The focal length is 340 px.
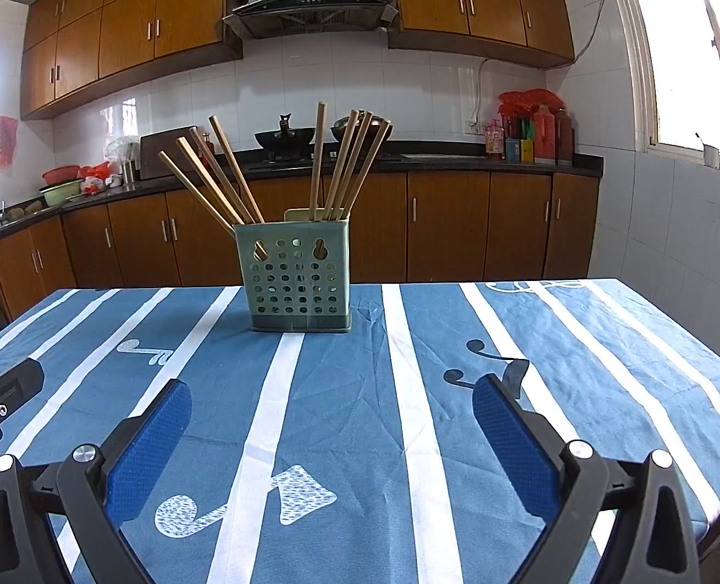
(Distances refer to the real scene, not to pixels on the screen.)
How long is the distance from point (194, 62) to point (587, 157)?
2.371 meters

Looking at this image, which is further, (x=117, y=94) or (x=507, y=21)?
(x=117, y=94)

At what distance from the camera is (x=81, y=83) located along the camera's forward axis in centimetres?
118.8

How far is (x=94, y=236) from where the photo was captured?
1.396 meters

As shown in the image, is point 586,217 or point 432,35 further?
point 586,217

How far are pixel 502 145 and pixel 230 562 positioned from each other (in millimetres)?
2199

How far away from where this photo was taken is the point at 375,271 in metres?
1.620

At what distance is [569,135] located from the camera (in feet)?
5.201

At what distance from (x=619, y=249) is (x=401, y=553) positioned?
190.0cm

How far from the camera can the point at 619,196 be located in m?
1.359

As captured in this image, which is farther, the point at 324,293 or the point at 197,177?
the point at 197,177

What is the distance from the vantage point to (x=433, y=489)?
0.213 m

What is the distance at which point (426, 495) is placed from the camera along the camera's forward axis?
0.686 ft

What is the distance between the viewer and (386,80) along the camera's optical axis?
1738mm

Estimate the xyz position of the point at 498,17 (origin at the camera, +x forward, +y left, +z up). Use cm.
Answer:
(128.8, -80.1, 148.5)

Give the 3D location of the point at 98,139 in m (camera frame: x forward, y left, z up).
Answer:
(1.665, 1.805, 1.065)

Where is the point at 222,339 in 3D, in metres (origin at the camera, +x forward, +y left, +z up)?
(0.402, 0.173, -0.061)

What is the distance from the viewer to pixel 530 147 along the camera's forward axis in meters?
1.712

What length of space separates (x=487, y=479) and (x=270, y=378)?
0.229 meters

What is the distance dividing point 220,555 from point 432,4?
2049mm

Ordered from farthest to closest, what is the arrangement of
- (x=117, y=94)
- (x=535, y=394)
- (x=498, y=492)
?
(x=117, y=94)
(x=535, y=394)
(x=498, y=492)

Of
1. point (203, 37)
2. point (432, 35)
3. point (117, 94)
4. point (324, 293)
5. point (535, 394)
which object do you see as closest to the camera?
point (535, 394)

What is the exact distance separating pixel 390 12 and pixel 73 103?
2.113 m
